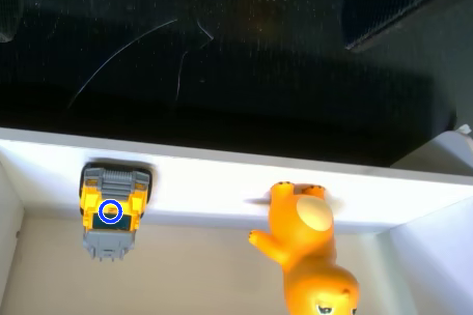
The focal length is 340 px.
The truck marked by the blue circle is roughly 0.053 meters across.
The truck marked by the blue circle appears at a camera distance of 0.286 meters.
